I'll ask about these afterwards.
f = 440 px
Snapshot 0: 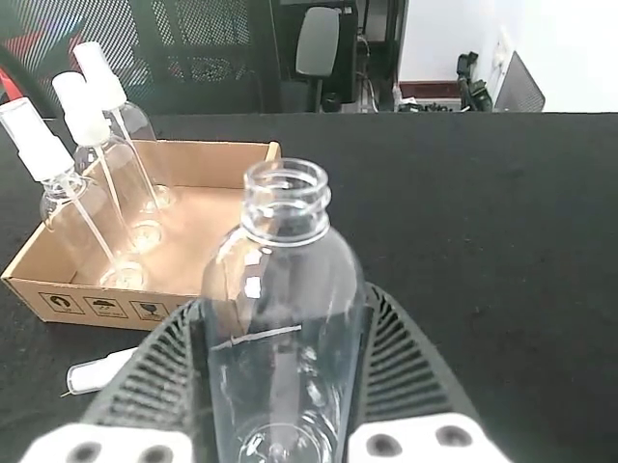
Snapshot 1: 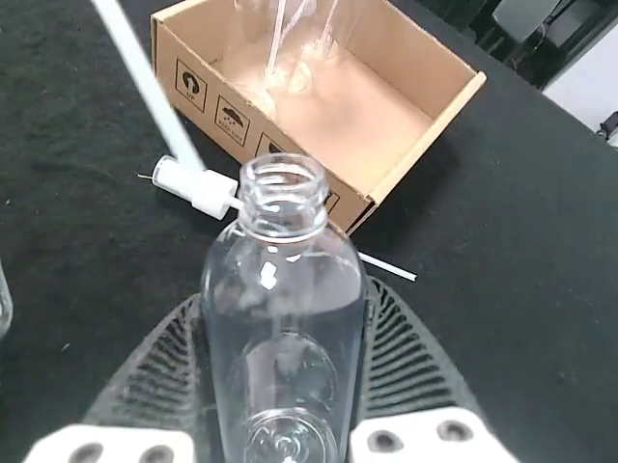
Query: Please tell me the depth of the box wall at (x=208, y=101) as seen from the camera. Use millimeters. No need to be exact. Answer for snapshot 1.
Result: It's about 243 millimetres away.
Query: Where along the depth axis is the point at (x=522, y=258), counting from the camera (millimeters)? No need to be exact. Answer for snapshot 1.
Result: I'd estimate 293 millimetres.
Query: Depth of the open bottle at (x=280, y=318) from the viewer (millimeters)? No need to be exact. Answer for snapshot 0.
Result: I'd say 103 millimetres.
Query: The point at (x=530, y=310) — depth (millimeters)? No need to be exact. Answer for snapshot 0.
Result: It's about 281 millimetres away.
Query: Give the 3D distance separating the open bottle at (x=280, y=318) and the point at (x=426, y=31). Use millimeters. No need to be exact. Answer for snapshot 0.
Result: Looks like 1408 millimetres.
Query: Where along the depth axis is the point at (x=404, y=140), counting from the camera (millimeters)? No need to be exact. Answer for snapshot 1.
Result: About 307 millimetres from the camera.
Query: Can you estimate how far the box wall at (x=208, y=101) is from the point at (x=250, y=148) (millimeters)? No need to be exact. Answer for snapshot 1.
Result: That's roughly 34 millimetres.
